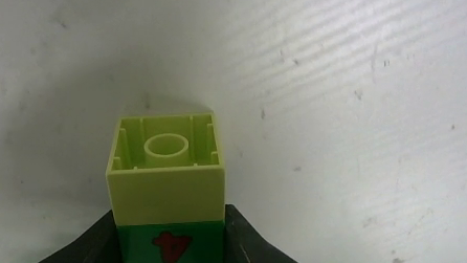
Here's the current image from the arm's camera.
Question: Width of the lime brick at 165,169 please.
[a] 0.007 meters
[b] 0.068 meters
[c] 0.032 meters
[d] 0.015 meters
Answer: c

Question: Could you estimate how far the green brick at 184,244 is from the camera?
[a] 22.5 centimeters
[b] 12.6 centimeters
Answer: b

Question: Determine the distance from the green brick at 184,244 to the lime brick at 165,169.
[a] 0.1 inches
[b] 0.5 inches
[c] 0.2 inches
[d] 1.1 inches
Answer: d

